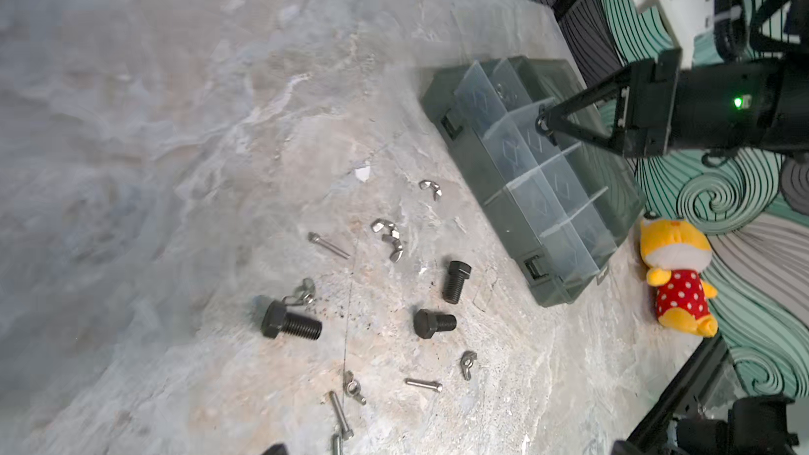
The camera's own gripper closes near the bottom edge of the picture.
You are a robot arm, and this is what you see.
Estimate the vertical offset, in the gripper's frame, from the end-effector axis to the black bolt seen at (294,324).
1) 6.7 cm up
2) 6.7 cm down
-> 2)
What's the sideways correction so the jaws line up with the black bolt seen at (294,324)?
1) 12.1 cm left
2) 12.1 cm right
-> 1)
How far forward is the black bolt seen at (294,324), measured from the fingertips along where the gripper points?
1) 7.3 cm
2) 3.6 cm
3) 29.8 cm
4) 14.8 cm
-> 4)
